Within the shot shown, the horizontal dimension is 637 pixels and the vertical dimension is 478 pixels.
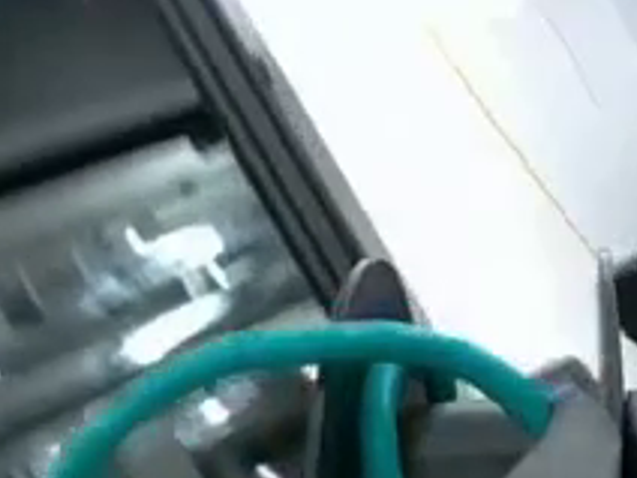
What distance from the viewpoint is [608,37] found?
3494 millimetres

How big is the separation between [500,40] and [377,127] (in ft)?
1.842

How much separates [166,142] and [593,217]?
1.684 metres

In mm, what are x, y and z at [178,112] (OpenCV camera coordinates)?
(-498, -473, 3887)

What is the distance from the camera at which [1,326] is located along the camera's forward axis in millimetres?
3653

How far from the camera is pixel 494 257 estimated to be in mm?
3531

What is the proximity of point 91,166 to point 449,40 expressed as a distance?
4.660ft

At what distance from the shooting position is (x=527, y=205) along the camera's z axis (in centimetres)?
351.0

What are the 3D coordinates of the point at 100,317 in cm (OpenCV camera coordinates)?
(-76.3, 28.9, 377.9)

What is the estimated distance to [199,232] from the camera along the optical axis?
3989mm

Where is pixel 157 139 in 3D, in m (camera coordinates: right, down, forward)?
(-0.582, -0.375, 3.941)

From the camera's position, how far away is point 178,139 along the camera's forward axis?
13.133ft

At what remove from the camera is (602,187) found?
3454mm

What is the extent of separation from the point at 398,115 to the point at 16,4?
4.574 ft

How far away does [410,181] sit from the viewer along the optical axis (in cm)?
364.9

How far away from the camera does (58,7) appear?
12.538ft
